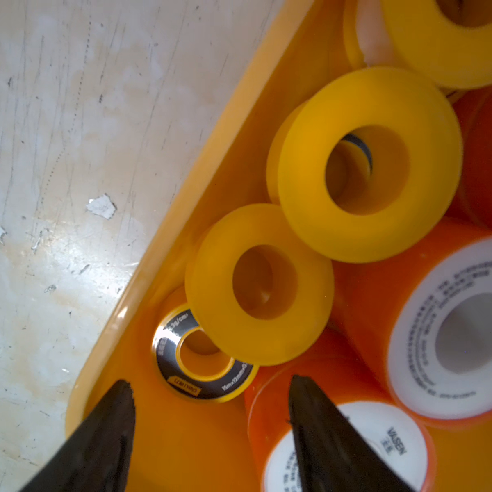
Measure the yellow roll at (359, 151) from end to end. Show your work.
Physical span ≈ 5.9 cm
Edge pixels: (315, 94), (424, 235)
Apparent span = sqrt((424 - 315)^2 + (235 - 94)^2) = 178 px
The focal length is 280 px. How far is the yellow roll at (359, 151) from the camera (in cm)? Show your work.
Distance from the camera = focal length * physical span / apparent span = 280 * 5.9 / 178 = 9.3 cm
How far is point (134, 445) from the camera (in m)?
0.11
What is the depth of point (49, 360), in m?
0.16
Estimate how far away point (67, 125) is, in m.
0.13
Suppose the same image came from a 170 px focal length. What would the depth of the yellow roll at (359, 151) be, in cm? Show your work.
Distance from the camera = focal length * physical span / apparent span = 170 * 5.9 / 178 = 5.6 cm
